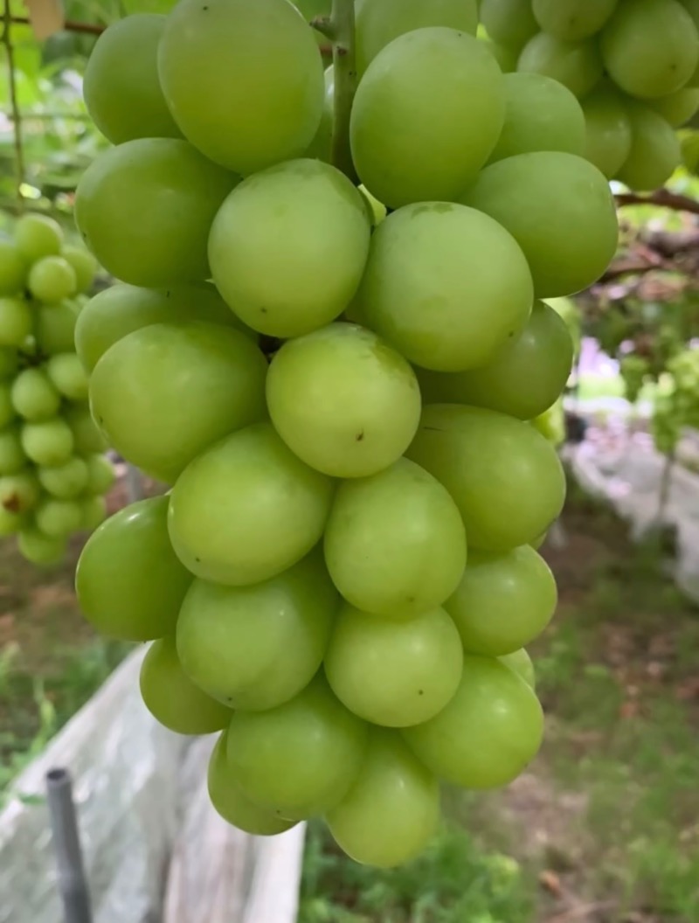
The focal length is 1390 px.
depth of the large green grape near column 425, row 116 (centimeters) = 22.2
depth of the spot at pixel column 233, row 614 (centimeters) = 23.1
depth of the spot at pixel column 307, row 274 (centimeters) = 21.2
